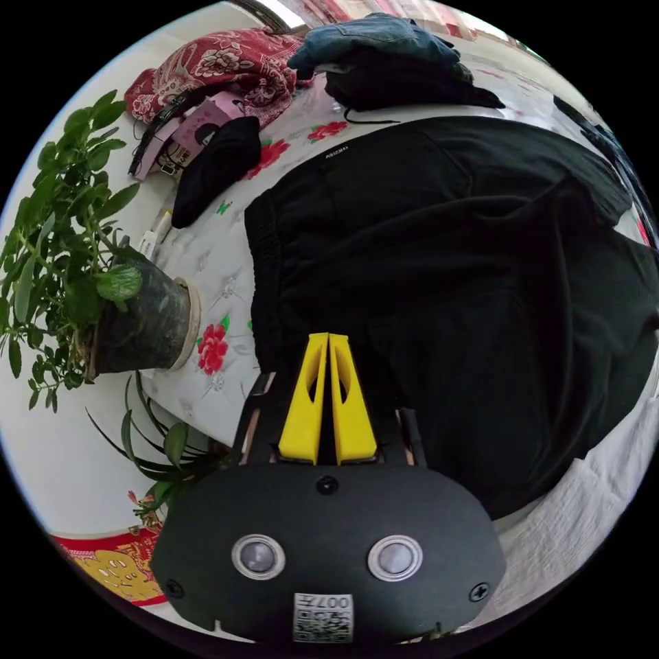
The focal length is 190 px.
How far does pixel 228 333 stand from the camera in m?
0.263

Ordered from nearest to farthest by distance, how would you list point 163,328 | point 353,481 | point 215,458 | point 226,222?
point 353,481 → point 163,328 → point 226,222 → point 215,458

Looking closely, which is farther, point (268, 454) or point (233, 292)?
point (233, 292)

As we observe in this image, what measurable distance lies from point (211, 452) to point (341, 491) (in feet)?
2.842

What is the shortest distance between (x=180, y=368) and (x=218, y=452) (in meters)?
0.571

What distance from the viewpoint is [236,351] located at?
251 mm

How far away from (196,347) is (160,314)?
0.093 meters

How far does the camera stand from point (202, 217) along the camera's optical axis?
372 mm

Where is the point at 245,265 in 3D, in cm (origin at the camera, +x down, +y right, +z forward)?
(-11.0, -13.6, 27.1)

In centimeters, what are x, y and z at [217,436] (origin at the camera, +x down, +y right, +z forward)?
(16.1, -18.4, 25.3)

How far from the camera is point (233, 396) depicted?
240mm

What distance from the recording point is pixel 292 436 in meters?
0.065

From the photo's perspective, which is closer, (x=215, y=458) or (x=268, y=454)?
(x=268, y=454)

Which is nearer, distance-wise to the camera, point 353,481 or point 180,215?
point 353,481

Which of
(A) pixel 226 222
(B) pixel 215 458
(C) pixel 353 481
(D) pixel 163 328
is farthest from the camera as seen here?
(B) pixel 215 458

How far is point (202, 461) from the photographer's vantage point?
1.760 ft

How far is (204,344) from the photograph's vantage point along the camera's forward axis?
0.935ft

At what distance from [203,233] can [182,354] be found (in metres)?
0.282

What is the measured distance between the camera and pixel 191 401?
0.280 meters

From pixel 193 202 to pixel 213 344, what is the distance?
388mm

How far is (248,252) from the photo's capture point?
0.271 meters

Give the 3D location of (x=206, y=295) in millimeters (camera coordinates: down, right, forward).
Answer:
(-74, -232, 306)
